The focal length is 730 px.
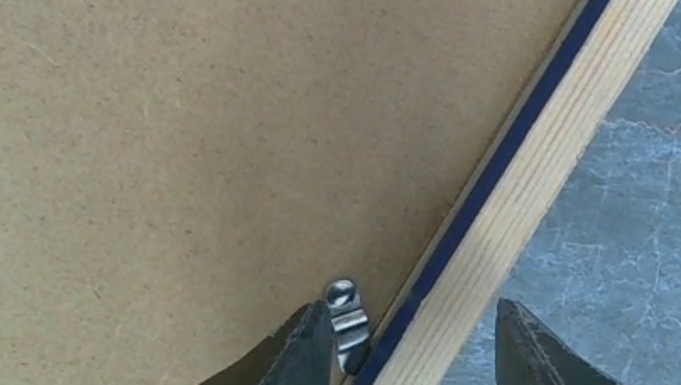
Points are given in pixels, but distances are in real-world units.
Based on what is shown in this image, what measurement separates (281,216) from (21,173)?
0.155 ft

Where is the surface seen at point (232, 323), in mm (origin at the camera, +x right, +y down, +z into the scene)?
(-22, 27, 153)

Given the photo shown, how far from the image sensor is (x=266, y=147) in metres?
0.14

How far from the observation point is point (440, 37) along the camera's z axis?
15.1 centimetres

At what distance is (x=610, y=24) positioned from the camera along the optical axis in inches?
6.20

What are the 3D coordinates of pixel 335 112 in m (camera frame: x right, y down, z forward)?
(-0.001, -0.016, 0.148)

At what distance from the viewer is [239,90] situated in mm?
140

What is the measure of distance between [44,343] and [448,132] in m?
0.09

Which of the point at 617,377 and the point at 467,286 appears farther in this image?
the point at 617,377

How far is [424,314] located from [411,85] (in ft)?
0.17

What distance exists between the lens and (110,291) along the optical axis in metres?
0.14

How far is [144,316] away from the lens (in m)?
0.15

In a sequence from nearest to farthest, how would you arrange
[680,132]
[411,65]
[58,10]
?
[58,10] < [411,65] < [680,132]

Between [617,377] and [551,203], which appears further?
[617,377]

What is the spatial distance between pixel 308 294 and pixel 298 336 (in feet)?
0.13

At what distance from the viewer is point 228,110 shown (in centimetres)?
14.1

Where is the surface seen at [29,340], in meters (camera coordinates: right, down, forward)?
(-0.057, 0.028, 0.141)

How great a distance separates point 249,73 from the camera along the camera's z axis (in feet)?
0.46

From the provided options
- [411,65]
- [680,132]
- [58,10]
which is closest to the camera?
[58,10]

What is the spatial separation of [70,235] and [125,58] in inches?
1.33

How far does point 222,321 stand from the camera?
15.2cm

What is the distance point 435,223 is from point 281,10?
2.23 inches

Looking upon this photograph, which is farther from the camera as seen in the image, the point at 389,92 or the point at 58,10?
the point at 389,92
